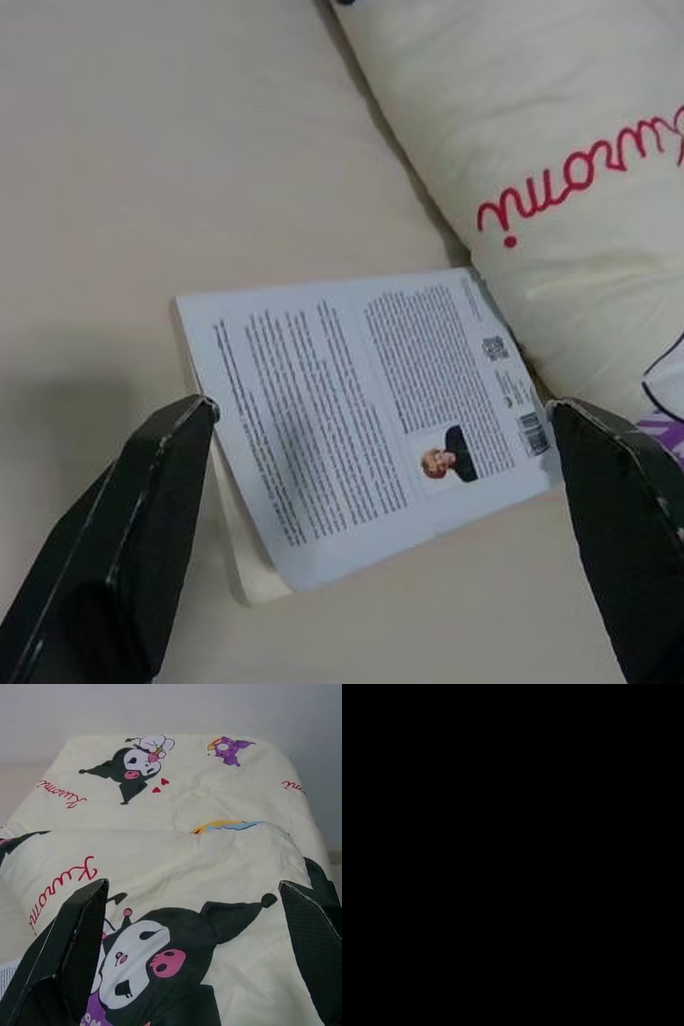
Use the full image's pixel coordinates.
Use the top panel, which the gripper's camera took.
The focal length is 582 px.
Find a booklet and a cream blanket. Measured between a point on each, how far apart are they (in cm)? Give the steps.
Booklet: pixel (365, 406), depth: about 30.8 cm
Cream blanket: pixel (600, 214), depth: about 31.4 cm
Offset across the image: about 16.5 cm
Depth offset = 31.4 - 30.8 = 0.6 cm
Distance = sqrt(offset across the image^2 + depth offset^2) = sqrt(16.5^2 + 0.6^2) = 16.5 cm
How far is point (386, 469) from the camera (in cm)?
30.3
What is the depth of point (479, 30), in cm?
32.0
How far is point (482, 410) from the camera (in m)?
0.33
